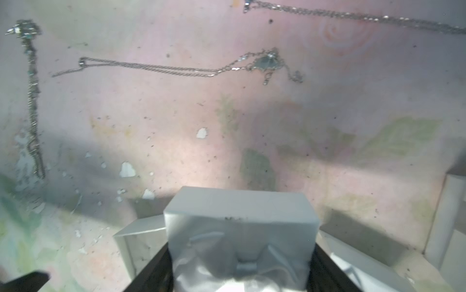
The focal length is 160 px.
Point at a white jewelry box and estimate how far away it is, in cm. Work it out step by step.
Pixel: (242, 223)
Endpoints: (167, 239), (316, 239)
Apparent span = 316 - 167 = 149 px
True span ≈ 6.6 cm
Depth = focal length · true span / apparent span = 160 · 6.6 / 149 = 7.1 cm
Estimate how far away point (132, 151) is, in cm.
18.3
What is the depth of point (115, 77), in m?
0.172
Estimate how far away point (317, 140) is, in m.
0.144
